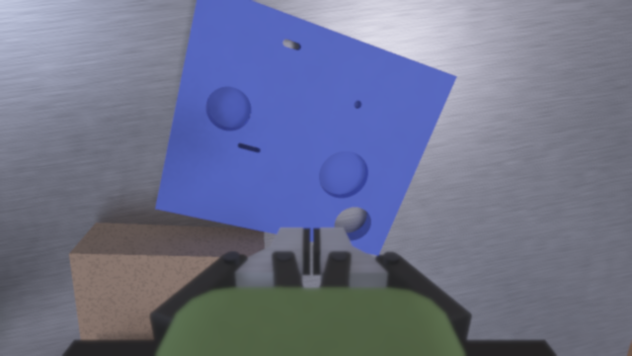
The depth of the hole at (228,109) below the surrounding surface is 1 centimetre.
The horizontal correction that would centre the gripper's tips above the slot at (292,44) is 6 centimetres.
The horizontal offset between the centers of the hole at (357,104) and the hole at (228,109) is 9 centimetres.
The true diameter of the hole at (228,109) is 3 centimetres.
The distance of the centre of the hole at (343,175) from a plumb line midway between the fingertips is 6 centimetres.
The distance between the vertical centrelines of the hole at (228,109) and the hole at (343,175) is 10 centimetres.
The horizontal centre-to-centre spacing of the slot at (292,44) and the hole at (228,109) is 6 centimetres.
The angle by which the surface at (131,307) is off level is 0 deg.
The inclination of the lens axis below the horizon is 67 deg.
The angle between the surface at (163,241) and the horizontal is 90 deg.
